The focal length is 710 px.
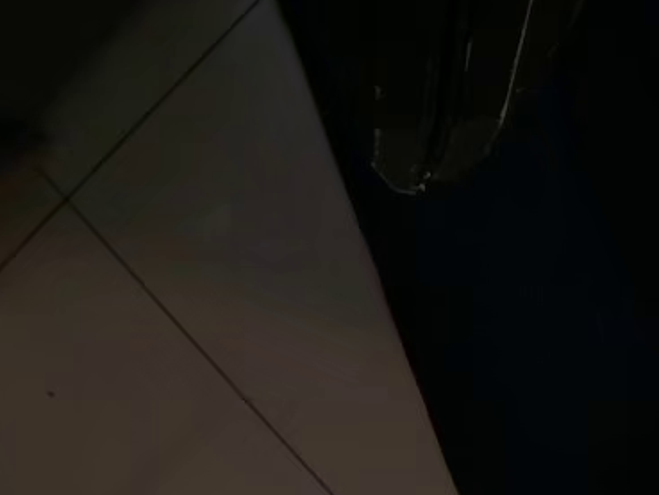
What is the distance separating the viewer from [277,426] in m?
0.820

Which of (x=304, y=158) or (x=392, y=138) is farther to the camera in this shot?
(x=304, y=158)

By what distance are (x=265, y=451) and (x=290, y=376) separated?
98mm

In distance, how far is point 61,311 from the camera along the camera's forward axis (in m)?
0.854

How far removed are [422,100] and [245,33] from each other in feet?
2.323

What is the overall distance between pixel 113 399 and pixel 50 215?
0.746ft

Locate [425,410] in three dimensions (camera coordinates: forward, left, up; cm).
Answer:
(78.1, -10.7, -17.9)

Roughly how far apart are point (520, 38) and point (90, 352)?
852 millimetres

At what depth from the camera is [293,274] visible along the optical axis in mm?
790

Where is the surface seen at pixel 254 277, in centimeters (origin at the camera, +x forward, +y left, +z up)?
(80.1, 8.2, -3.4)

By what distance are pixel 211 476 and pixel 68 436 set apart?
0.183 meters

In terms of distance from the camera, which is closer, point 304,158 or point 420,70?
point 420,70

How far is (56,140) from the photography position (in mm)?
823

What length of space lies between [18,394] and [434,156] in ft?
2.960

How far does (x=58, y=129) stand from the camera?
820mm

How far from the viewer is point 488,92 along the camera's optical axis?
3.04 inches

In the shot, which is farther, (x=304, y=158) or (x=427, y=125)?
(x=304, y=158)

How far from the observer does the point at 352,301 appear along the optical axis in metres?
0.777

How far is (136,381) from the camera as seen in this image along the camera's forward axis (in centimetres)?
84.7

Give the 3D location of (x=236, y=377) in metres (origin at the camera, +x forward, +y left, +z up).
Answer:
(0.822, 0.105, -0.149)

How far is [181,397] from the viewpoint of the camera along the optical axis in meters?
0.839
